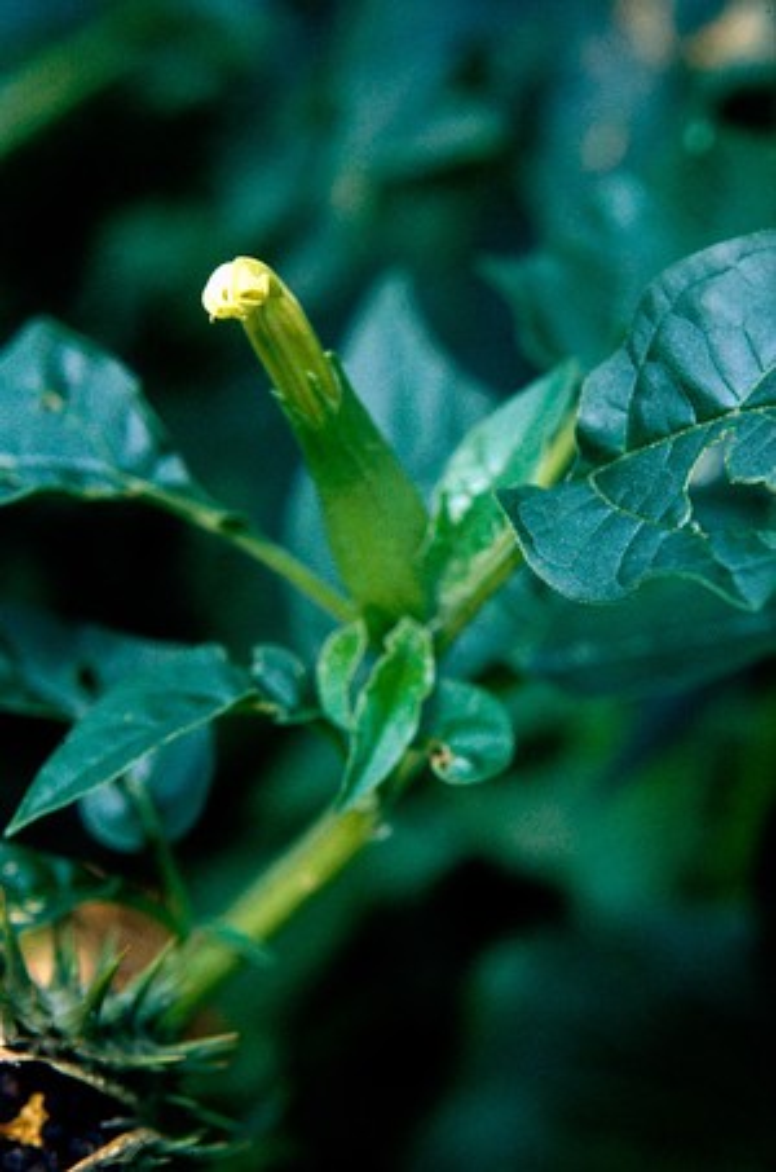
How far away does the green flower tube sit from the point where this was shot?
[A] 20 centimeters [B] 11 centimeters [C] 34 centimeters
C
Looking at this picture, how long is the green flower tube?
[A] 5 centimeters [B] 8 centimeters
A
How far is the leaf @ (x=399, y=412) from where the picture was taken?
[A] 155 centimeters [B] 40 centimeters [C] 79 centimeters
B
